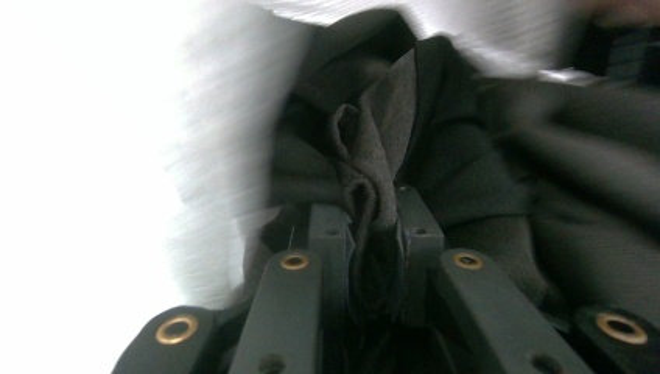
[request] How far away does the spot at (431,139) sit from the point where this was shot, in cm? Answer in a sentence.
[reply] The estimated depth of the spot at (431,139) from the camera is 10.5 cm.
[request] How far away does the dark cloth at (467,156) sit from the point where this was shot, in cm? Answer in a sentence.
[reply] The estimated depth of the dark cloth at (467,156) from the camera is 10.0 cm.
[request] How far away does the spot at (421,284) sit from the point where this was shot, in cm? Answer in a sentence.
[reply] The estimated depth of the spot at (421,284) from the camera is 7.4 cm.
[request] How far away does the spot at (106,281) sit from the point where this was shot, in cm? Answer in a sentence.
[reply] The estimated depth of the spot at (106,281) from the camera is 15.9 cm.
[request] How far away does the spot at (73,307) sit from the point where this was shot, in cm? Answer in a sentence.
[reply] The estimated depth of the spot at (73,307) from the camera is 15.1 cm.
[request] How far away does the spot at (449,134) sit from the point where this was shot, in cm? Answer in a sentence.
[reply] The estimated depth of the spot at (449,134) from the camera is 10.4 cm.
